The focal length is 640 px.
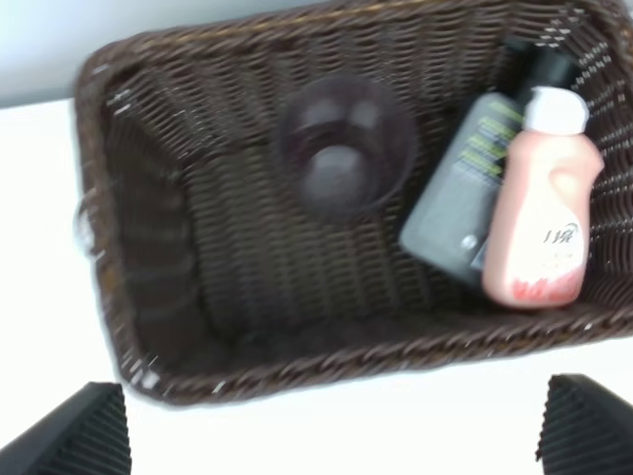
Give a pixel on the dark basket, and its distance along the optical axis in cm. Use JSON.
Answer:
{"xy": [142, 302], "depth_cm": 32.6}

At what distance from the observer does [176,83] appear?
14.04 inches

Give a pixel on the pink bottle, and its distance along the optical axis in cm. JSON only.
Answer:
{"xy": [538, 211], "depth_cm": 31.9}

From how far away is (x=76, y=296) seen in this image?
15.65 inches

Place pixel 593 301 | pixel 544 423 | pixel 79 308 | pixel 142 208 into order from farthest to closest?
1. pixel 79 308
2. pixel 142 208
3. pixel 593 301
4. pixel 544 423

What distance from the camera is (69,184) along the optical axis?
1.338ft

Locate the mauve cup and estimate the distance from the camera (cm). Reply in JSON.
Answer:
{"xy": [338, 148], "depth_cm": 40.0}

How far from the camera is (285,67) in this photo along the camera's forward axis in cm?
35.8

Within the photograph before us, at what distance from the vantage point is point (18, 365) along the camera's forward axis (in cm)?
39.1

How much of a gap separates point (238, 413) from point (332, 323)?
0.078 metres

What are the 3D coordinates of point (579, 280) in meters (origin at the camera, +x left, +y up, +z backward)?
(-0.134, -0.022, -0.327)

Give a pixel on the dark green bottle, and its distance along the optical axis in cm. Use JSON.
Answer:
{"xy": [470, 186], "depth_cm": 34.4}

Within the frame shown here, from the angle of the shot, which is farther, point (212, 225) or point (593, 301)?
point (212, 225)

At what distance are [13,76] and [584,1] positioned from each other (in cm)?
36.2

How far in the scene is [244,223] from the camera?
40.9 centimetres

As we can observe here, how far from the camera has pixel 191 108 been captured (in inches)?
14.95

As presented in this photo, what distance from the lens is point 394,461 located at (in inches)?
15.05

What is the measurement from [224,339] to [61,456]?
0.302 metres

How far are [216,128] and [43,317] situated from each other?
0.157 m

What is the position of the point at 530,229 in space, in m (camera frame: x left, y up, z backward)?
(-0.107, 0.004, -0.321)

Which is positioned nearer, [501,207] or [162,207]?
[501,207]
